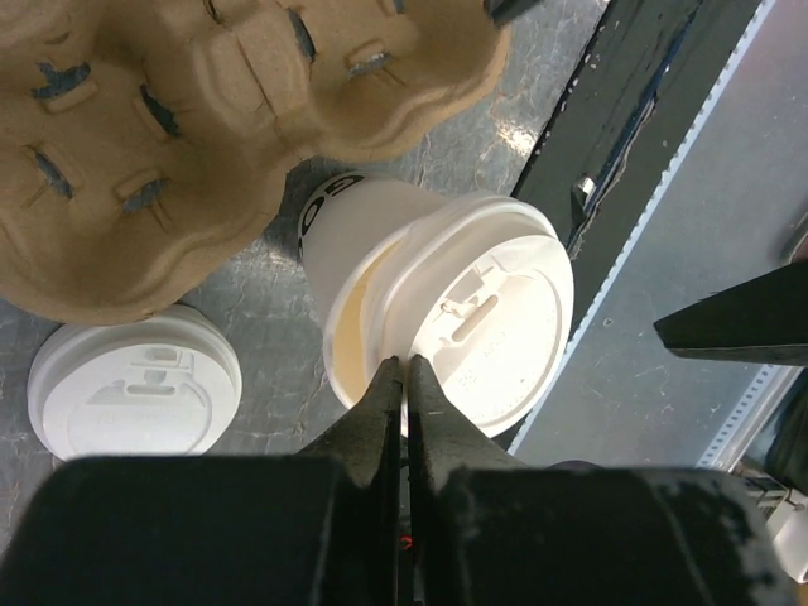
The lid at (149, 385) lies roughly 137 millimetres from the fingertips.
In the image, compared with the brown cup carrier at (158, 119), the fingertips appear lower.
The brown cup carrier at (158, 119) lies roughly 143 millimetres from the fingertips.
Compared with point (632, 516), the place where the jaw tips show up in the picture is higher.
